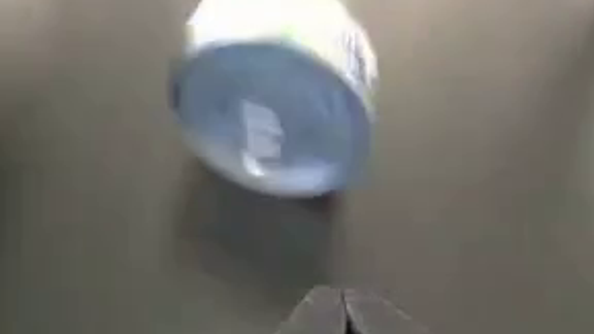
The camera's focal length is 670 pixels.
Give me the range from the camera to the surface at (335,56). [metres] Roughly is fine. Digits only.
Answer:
0.25
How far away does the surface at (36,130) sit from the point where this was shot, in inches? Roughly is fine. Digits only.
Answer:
12
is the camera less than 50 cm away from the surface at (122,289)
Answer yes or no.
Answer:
yes
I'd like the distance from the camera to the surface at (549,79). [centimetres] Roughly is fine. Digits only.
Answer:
37
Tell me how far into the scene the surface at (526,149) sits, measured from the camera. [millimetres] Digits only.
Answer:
336
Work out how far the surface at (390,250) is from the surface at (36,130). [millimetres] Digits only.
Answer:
170
